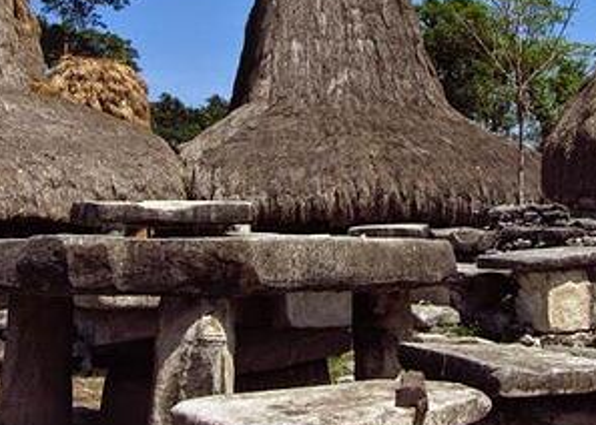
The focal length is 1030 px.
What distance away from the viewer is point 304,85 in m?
19.9

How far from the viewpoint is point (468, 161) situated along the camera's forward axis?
60.9ft

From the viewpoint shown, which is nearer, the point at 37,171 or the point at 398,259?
the point at 398,259

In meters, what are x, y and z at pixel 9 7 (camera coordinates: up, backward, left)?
(3.73, -18.71, 5.24)

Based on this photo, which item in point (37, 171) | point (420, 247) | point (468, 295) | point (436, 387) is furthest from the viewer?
point (37, 171)

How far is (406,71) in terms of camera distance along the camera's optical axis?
2066cm

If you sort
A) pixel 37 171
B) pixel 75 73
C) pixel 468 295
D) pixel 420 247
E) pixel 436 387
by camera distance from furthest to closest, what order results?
pixel 75 73, pixel 37 171, pixel 468 295, pixel 420 247, pixel 436 387

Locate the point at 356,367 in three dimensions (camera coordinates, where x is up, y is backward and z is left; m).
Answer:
(-1.00, -6.74, -0.38)

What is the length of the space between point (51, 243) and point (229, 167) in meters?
12.5

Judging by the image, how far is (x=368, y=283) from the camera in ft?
18.9

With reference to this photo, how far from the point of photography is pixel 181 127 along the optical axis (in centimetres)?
3894

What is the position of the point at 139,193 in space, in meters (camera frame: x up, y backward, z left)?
(0.31, -16.41, 2.50)

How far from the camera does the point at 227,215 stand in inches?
230

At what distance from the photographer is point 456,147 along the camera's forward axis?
61.9 ft

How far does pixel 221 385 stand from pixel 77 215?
149 cm

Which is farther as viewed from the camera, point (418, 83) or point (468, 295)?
point (418, 83)

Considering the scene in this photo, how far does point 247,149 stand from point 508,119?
16231 mm

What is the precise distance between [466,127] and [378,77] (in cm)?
201

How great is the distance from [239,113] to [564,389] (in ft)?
49.3

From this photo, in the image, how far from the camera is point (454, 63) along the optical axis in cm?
3219

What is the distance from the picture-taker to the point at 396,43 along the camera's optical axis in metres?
20.8

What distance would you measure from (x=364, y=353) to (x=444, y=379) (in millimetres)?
919

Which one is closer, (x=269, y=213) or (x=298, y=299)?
(x=298, y=299)
